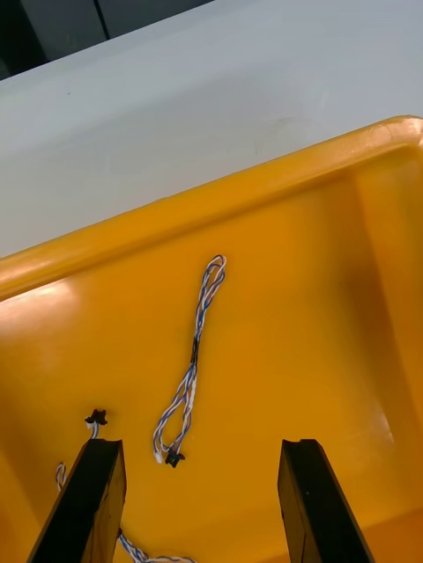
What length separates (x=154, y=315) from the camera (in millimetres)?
244

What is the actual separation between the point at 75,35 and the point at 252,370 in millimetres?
257

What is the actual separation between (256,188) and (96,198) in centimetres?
10.9

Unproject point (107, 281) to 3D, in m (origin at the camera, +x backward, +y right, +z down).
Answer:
(-0.240, -0.067, 0.000)

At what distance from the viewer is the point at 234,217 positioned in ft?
0.772

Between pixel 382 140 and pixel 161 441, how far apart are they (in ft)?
0.815

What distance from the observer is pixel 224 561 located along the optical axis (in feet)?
0.900

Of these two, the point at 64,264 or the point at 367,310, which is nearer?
the point at 64,264

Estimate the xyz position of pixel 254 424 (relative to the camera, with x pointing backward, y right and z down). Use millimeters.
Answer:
(-258, 37, 107)

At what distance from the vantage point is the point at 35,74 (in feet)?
0.735

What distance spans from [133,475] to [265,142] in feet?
0.855

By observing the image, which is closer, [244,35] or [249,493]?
[244,35]

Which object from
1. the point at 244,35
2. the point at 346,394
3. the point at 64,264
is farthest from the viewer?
the point at 346,394

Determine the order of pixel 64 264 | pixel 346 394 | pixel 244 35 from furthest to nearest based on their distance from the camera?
pixel 346 394, pixel 244 35, pixel 64 264

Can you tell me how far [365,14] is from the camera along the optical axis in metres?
0.228

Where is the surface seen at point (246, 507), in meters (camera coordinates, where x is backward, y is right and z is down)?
(-0.268, 0.033, 0.176)

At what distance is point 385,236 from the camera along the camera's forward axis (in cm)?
23.6

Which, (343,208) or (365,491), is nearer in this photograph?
(343,208)

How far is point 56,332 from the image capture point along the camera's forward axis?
0.244 metres

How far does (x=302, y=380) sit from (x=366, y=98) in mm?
202

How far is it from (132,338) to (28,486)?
0.462 ft

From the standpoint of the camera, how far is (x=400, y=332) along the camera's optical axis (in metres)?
0.249

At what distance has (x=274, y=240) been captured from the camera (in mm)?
240
